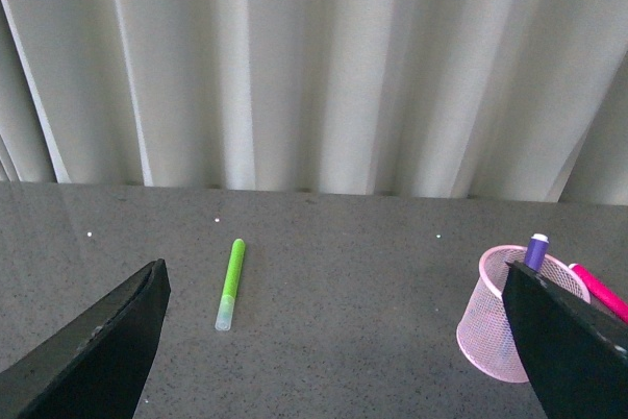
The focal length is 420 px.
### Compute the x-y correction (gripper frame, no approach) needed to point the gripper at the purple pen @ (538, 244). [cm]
The gripper should go 22.0 cm right and 16.7 cm down.

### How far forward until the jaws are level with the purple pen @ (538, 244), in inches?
Approx. 9.1 in.

